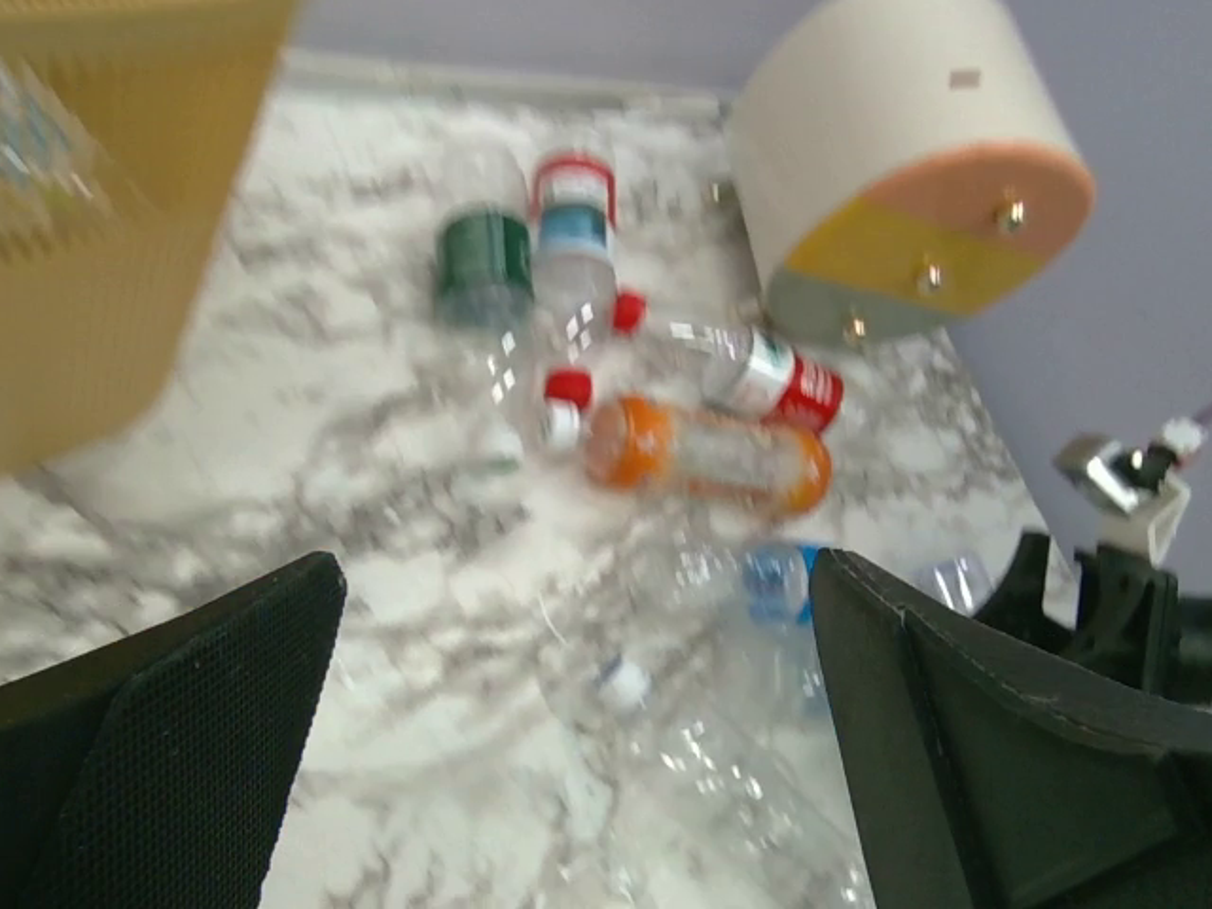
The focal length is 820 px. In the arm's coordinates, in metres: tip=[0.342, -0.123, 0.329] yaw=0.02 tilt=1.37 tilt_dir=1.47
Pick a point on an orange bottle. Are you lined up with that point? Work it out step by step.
Orange bottle: pixel (658, 445)
Where the gripper would land, going straight down: (263, 757)
Gap right in the image ≈ 0.196 m
Gap up in the image ≈ 0.192 m
Image right, in the arm's axes = (cos(yaw), sin(yaw)) = (cos(0.02), sin(0.02)) = (1.000, 0.020)
Image up, in the arm's axes = (-sin(yaw), cos(yaw)) = (-0.020, 1.000)
Move = gap right × image right + gap up × image up = 0.196 × (1.000, 0.020) + 0.192 × (-0.020, 1.000) = (0.192, 0.196) m
Goal = tip + move = (0.342, -0.123) + (0.192, 0.196) = (0.534, 0.073) m
Distance to move = √(0.192² + 0.196²) = 0.274 m
Lined up (within 0.02 m)? 0.274 ≥ 0.02, so no
